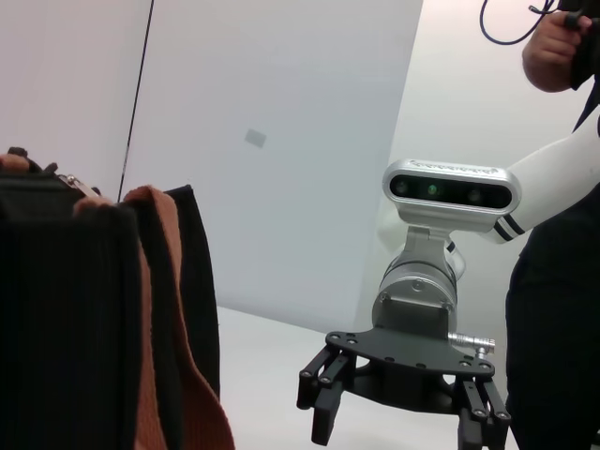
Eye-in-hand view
- closest between the spot at x=213, y=118 and the spot at x=259, y=348: the spot at x=259, y=348
- depth reading for the spot at x=497, y=31: 1582 millimeters
- estimated depth of the spot at x=403, y=56: 820 millimeters
- the spot at x=284, y=139 range from camera: 846 millimeters
- the spot at x=213, y=118 → the spot at x=403, y=56 length: 291 millimeters
